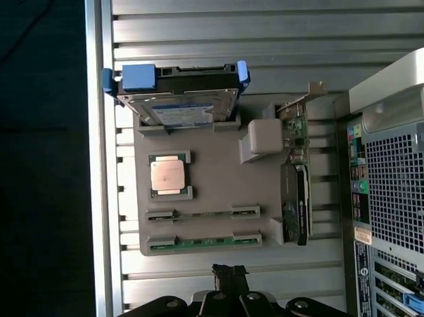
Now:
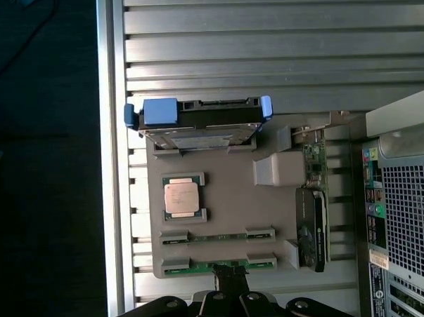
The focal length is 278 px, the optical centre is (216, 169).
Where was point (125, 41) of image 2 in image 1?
[113, 22]
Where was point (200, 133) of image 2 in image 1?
[179, 100]
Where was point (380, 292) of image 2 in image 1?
[364, 269]
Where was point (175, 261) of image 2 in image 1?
[161, 238]
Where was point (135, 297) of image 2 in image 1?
[122, 275]
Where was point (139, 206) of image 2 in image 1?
[126, 185]
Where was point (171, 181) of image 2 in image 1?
[157, 158]
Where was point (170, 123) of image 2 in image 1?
[148, 88]
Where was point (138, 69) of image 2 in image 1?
[126, 49]
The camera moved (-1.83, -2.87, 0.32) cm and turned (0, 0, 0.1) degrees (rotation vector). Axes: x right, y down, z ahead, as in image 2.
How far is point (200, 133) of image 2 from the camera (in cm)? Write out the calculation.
Match in image 1: (179, 100)
Lens distortion: small
With the camera's turn undone = (179, 100) rotated by (0, 0, -0.1) degrees = (179, 100)
Parallax in y = 100 - 133 = -33 px
Pixels from centre = 100 - 169 = -69 px
Depth = (focal length · move down - pixels from centre · move ahead) / parallax = (278 · (-2.87) - (-69) · 0.32) / (-33) = (-797.86 - (-22.08)) / (-33) = -775.78 / (-33) = 23.5 cm
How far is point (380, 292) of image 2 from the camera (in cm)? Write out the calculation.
Match in image 1: (364, 269)
Lens distortion: small
With the camera's turn undone = (364, 269) rotated by (0, 0, -0.1) degrees = (364, 269)
Parallax in y = 269 - 292 = -23 px
Pixels from centre = 269 - 169 = 100 px
Depth = (focal length · move down - pixels from centre · move ahead) / parallax = (278 · (-2.87) - 100 · 0.32) / (-23) = (-797.86 - 32) / (-23) = -829.86 / (-23) = 36.1 cm
